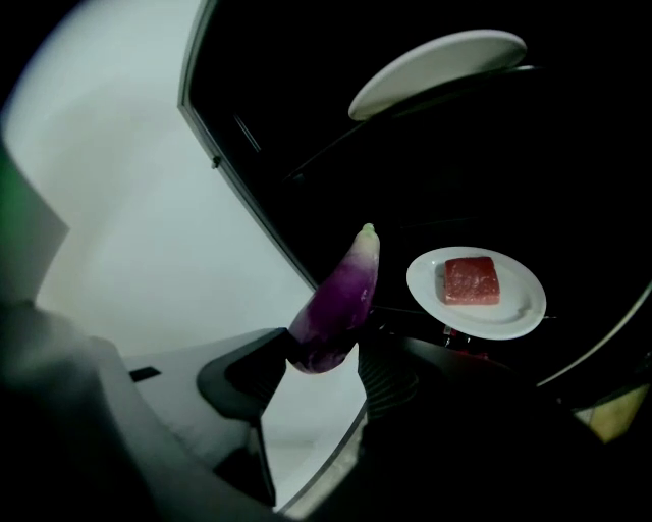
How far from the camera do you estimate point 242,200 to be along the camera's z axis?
0.164 m

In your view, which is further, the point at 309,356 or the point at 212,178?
the point at 212,178

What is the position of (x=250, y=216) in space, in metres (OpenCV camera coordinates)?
(-0.096, -0.051, 0.182)

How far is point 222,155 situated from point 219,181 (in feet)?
0.139

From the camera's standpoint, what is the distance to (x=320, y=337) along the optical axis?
8.5cm

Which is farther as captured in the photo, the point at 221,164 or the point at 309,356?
the point at 221,164

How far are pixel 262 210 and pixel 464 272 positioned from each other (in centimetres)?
24.5

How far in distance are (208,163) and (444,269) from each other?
32.7 centimetres

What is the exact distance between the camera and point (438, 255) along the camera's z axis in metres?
0.193

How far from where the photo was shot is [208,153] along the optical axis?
0.436 feet

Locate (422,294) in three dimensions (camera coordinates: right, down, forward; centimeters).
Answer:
(12.4, 4.8, 17.6)

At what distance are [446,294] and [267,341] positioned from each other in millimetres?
190

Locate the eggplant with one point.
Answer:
(335, 305)

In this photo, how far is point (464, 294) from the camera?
136 mm

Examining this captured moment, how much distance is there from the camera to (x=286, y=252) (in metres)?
0.191

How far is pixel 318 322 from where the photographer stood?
0.091 m

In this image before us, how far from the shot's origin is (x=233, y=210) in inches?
6.67
